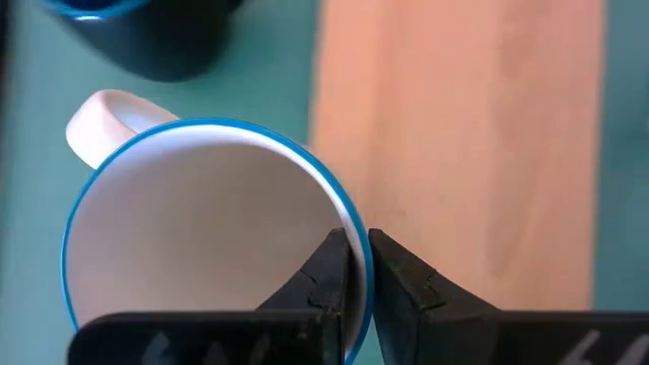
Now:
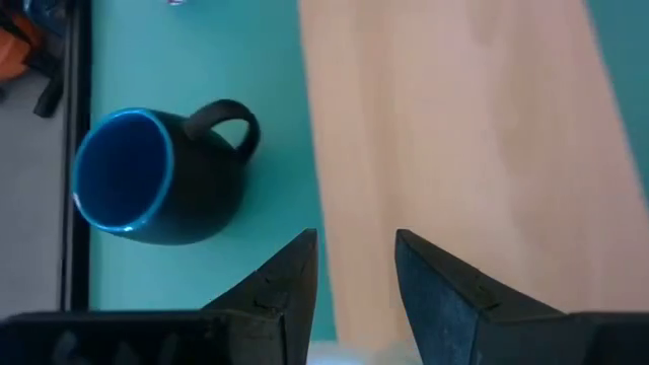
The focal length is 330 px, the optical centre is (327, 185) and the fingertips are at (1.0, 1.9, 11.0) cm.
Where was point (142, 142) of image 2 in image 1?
out of view
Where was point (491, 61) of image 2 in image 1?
out of view
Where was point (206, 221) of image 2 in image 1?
[183, 58]
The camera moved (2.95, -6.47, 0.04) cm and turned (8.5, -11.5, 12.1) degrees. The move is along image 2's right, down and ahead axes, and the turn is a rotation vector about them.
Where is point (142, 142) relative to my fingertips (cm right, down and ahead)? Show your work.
Same point in image 1: out of view, so can't triangulate
Estimated depth ≈ 24.4 cm
Right of the camera = (x - centre x) × depth / focal length = (142 - 327) × 24.4 / 330 = -13.7 cm
Down from the camera = (y - centre y) × depth / focal length = (142 - 185) × 24.4 / 330 = -3.2 cm
Offset = (right, down, depth) - fingertips = (-13.7, -3.2, 24.4) - (1.0, 1.9, 11.0) = (-14.7, -5.1, 13.4) cm
If I closed now, would that point be between the fingertips? no
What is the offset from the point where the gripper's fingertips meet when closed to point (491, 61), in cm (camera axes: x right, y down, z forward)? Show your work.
Same point in image 1: out of view, so can't triangulate
Estimated depth ≈ 21.9 cm
Right of the camera ≈ 11.0 cm
Down from the camera ≈ -8.4 cm
Offset = (right, down, depth) - fingertips = (11.0, -8.4, 21.9) - (1.0, 1.9, 11.0) = (10.0, -10.3, 10.9) cm
If I closed now, would that point be between the fingertips? no
